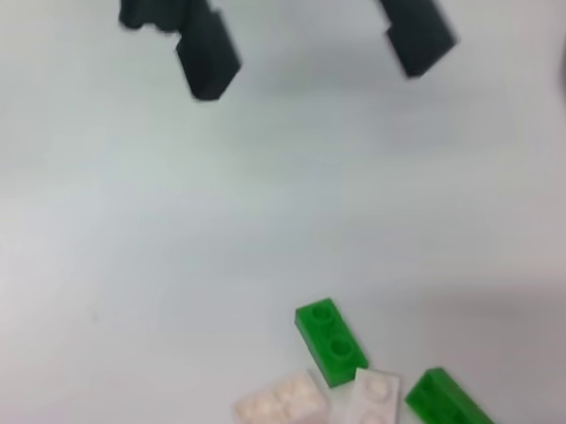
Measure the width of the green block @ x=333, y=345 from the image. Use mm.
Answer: I'd say 18 mm.
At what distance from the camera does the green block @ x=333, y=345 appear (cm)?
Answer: Close to 28 cm.
